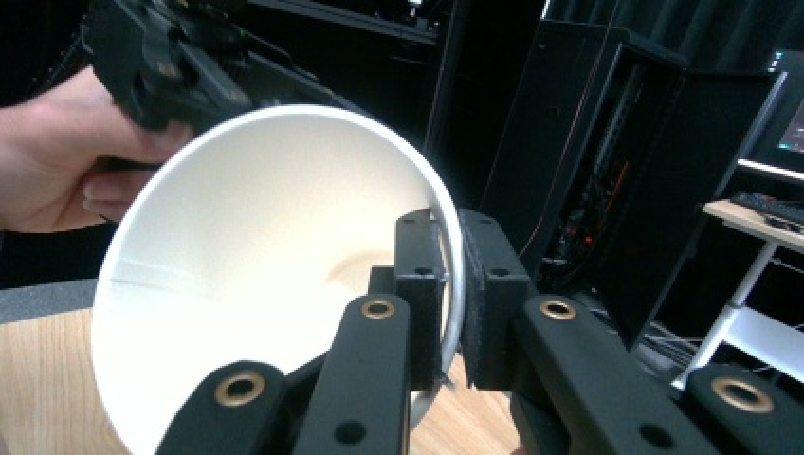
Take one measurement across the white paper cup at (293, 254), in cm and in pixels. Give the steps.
True size ~ 8.4 cm
Opposite edges: (94, 314), (454, 207)
Apparent size = sqrt((454 - 94)**2 + (314 - 207)**2) = 376 px
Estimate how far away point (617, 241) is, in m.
1.872
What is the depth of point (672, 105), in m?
1.664
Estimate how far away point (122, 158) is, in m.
0.184
